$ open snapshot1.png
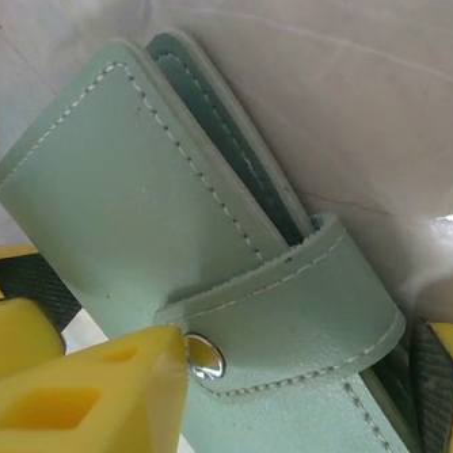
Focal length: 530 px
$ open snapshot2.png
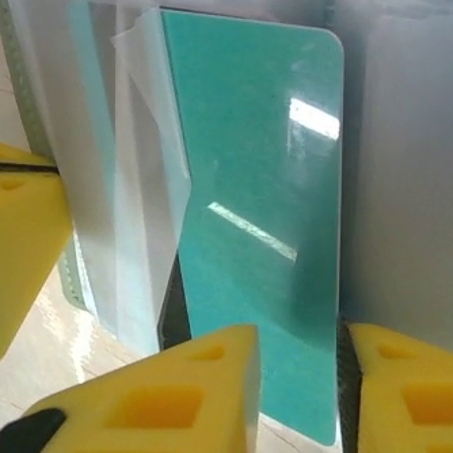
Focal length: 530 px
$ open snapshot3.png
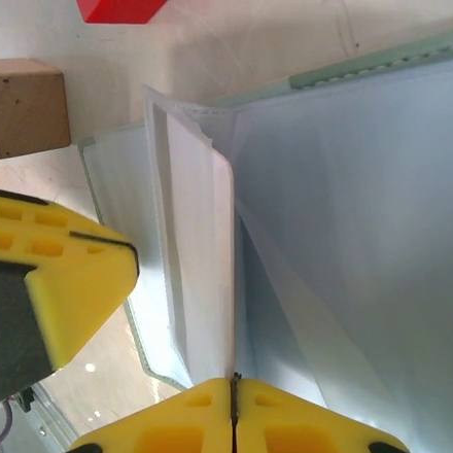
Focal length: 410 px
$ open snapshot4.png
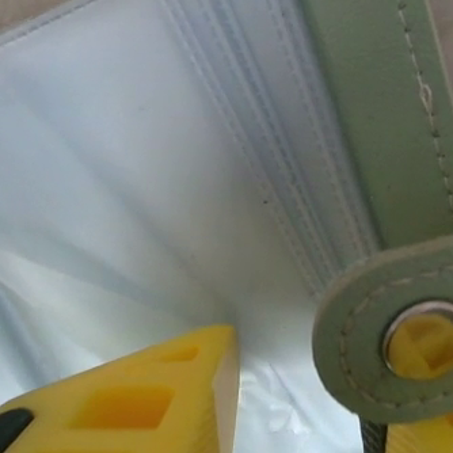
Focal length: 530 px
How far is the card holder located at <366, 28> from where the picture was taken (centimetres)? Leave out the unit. 7
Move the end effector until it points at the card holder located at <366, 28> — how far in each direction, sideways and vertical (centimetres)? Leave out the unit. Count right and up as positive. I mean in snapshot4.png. [1, 6]
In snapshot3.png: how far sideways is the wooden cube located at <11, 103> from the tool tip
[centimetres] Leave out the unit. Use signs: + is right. -8
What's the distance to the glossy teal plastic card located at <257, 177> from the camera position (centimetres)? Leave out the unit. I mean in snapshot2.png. 9
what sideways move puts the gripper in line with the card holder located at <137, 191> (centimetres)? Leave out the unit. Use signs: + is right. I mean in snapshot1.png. -3
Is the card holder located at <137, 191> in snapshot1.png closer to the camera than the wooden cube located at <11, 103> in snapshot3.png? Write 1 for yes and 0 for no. 1
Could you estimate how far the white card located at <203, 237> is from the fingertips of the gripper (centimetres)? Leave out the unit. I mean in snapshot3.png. 4
